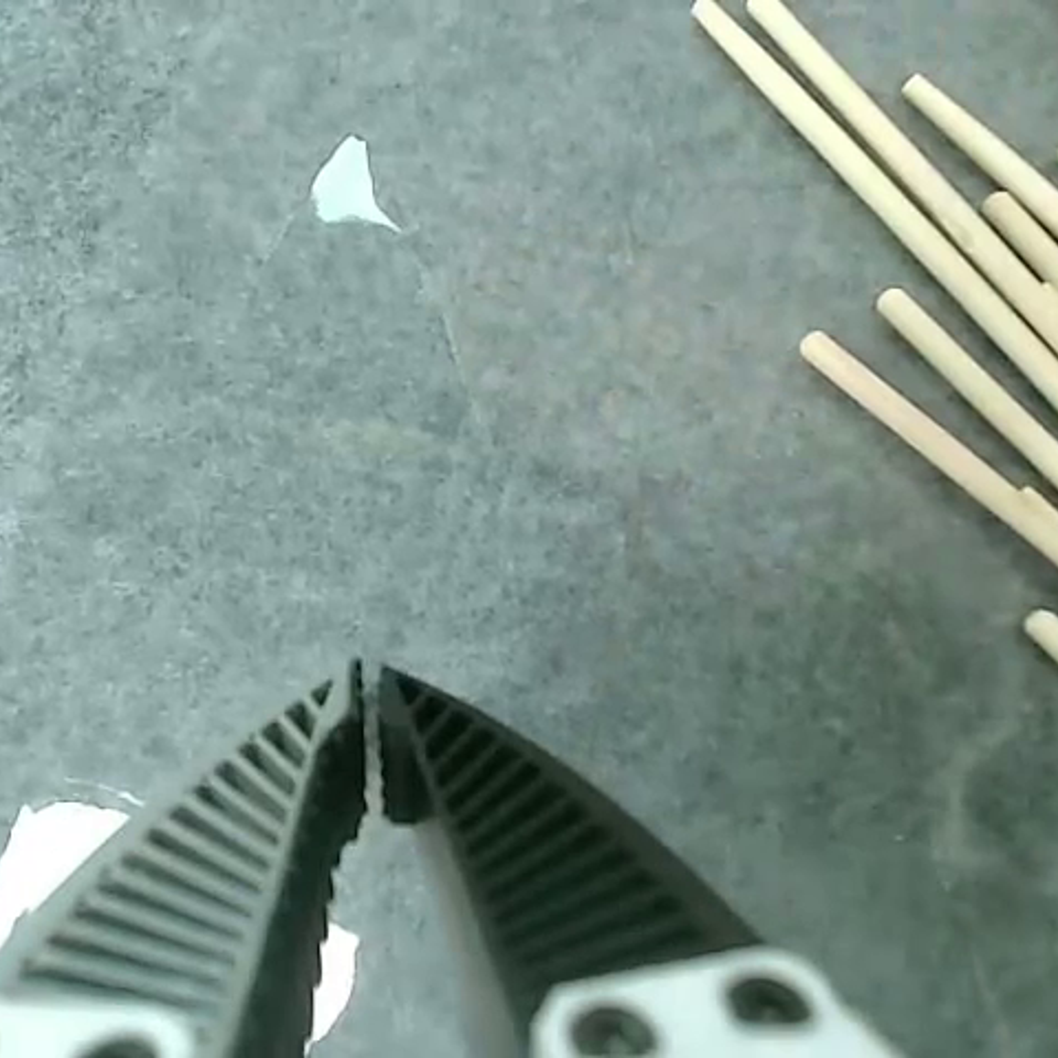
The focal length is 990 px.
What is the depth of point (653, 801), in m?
0.184
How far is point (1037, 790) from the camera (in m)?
0.178
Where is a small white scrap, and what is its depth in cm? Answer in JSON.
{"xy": [342, 188], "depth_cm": 21.2}
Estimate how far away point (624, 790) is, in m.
0.185
